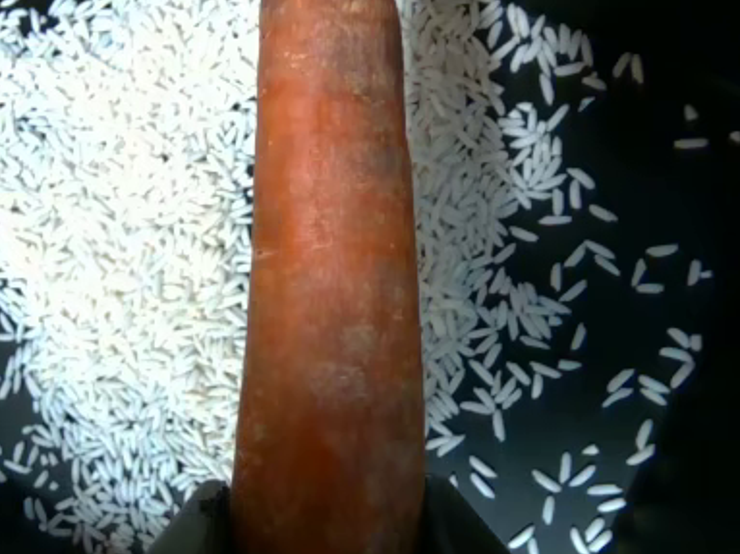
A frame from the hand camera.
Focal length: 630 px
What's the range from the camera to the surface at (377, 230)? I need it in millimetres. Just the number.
89
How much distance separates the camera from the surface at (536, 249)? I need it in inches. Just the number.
5.7
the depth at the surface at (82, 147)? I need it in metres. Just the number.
0.157
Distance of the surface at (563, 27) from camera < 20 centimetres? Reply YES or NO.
YES
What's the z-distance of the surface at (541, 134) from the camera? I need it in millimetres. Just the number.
145
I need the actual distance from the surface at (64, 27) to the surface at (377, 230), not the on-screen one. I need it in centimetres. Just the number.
12.2
